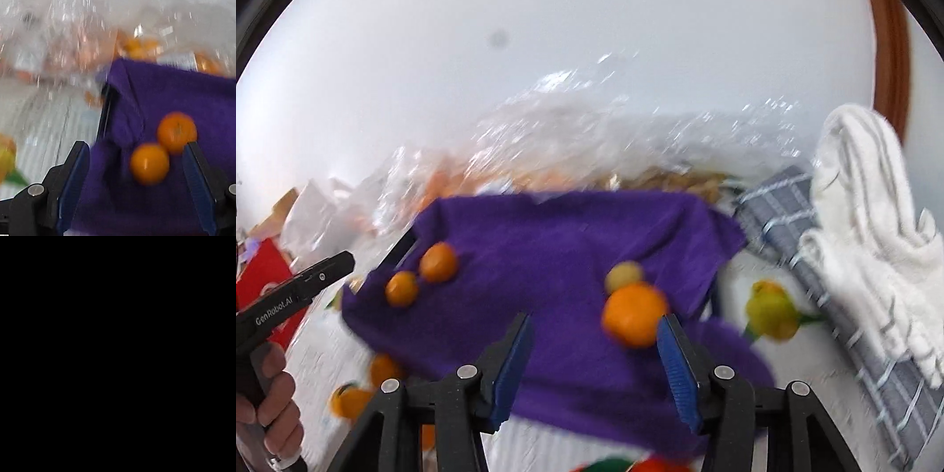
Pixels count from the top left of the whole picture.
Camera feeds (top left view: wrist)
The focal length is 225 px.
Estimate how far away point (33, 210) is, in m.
0.062
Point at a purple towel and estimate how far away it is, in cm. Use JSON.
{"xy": [231, 139], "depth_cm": 24.8}
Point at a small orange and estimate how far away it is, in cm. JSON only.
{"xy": [150, 164], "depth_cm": 17.8}
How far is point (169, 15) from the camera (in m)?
0.306
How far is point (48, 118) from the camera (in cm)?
23.2
